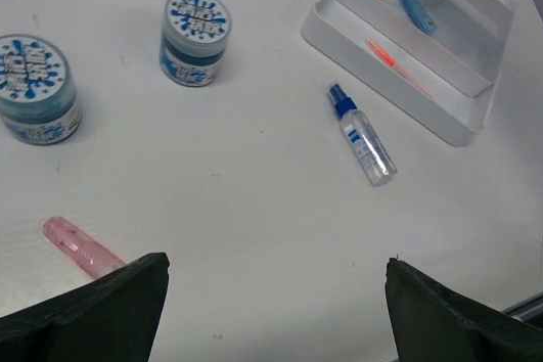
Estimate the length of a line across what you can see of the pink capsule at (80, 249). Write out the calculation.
Physical size ≈ 2.5 cm
Edges: (72, 260), (90, 236)
Size in the image = sqrt((90 - 72)^2 + (260 - 236)^2) = 30 px
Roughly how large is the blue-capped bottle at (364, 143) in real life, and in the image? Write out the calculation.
Physical size ≈ 13.1 cm
Edges: (332, 85), (386, 181)
Size in the image = sqrt((386 - 332)^2 + (181 - 85)^2) = 110 px
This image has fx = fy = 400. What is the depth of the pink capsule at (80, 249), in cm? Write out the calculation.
Distance = focal length * physical size / size in the image = 400 * 2.5 / 30 = 33.3 cm
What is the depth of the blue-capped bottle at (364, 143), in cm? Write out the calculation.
Distance = focal length * physical size / size in the image = 400 * 13.1 / 110 = 47.6 cm
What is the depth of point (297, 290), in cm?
41.0
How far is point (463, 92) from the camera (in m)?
0.576
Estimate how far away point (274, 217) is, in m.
0.424
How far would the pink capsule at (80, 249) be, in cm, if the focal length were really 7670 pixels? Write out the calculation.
Distance = focal length * physical size / size in the image = 7670 * 2.5 / 30 = 639.2 cm
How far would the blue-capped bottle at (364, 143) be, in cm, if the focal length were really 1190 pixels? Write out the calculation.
Distance = focal length * physical size / size in the image = 1190 * 13.1 / 110 = 141.7 cm
